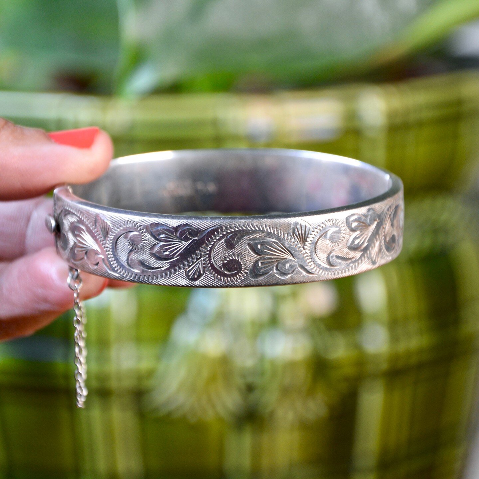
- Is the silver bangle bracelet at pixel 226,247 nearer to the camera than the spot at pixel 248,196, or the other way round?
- The silver bangle bracelet at pixel 226,247.
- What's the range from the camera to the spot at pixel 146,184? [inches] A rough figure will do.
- ~8 in.
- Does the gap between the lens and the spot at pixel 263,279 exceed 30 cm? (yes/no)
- No.
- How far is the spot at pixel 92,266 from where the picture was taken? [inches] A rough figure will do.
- ~6 in.
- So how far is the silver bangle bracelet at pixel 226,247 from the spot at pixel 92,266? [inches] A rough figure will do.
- ~1 in.
